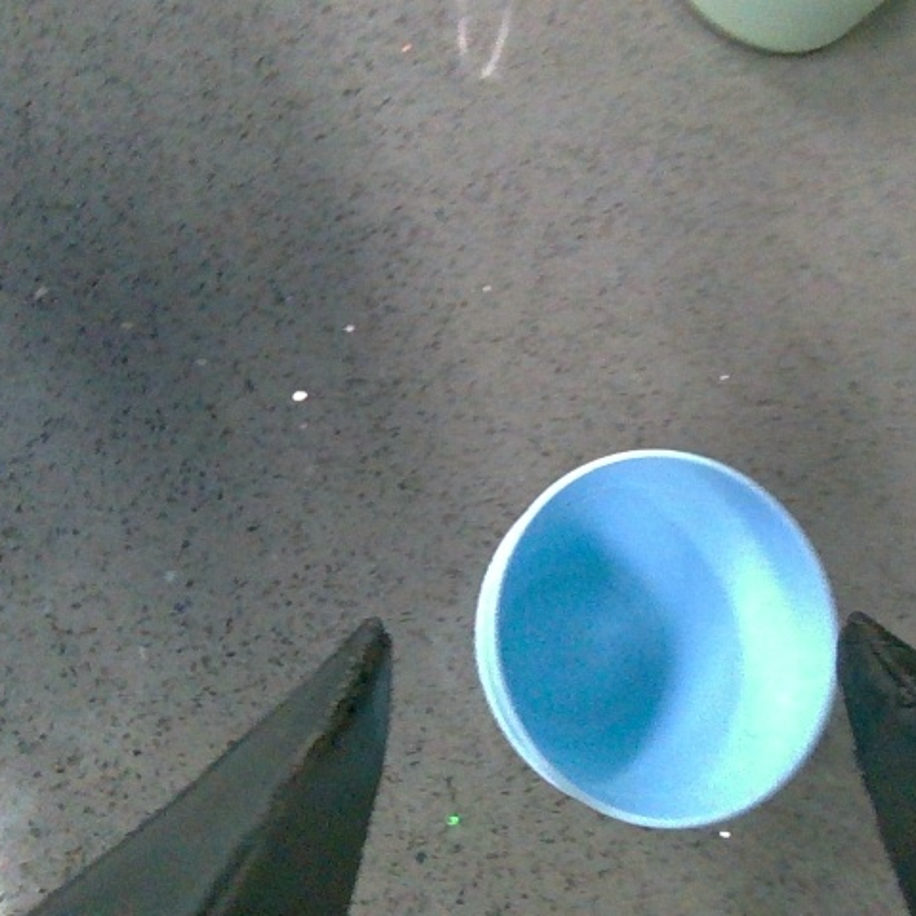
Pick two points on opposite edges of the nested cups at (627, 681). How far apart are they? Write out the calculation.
Real size ≈ 8.0 cm
Endpoints: (547, 782), (773, 500)
Size in the image = √((773 - 547)² + (782 - 500)²) = 361 px
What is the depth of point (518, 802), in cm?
22.9
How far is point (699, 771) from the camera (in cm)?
17.9
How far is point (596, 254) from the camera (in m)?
0.288
